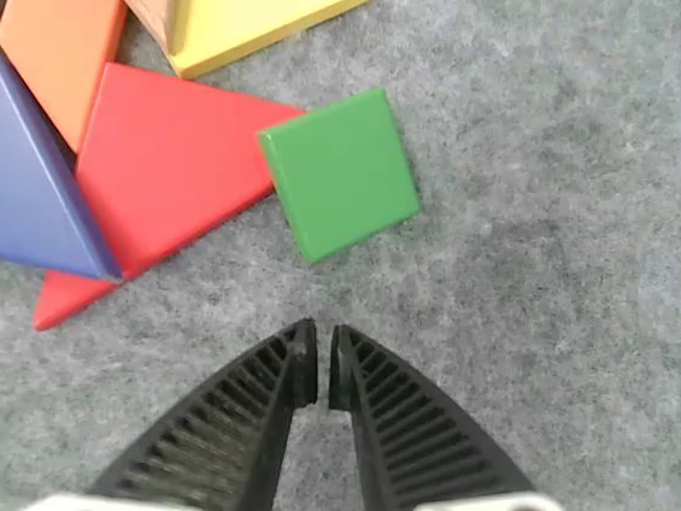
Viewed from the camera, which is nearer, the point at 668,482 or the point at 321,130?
the point at 321,130

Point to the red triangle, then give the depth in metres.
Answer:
[170,166], 0.136 metres

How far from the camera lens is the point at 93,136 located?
0.13m

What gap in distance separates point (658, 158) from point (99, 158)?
165 millimetres

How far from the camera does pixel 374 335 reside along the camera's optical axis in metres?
0.15

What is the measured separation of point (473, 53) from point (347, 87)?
4.2 centimetres

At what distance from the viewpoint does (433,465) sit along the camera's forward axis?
8.7 cm

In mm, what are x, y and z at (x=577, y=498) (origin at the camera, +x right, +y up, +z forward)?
(65, -67, 153)

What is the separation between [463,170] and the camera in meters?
0.16

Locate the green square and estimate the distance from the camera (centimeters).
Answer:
(340, 172), 13.4 centimeters

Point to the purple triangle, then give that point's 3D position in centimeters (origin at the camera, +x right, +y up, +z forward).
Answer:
(24, 192), at (-7.0, 1.4, 12.1)

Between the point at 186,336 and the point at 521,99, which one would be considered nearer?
the point at 186,336

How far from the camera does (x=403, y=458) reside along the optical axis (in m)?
0.09

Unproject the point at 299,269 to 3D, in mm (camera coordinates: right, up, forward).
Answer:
(-11, -4, 148)

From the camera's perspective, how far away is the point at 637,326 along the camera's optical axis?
16.4cm

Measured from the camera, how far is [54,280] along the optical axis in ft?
0.42

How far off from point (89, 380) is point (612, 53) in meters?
0.18

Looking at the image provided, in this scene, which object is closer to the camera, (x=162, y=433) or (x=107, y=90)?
(x=162, y=433)

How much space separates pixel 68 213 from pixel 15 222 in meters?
0.01

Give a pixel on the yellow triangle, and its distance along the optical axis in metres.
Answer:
(266, 3), 0.151 metres

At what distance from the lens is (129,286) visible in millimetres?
140
